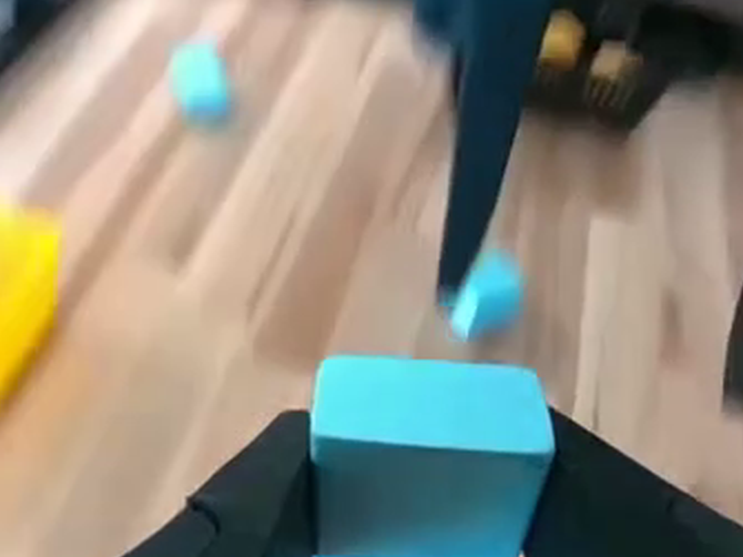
The span of the teal block located at [196, 63] from edge to edge is 1.6 in.
From where the picture was taken, the teal block located at [196, 63] is about 20.3 in away.
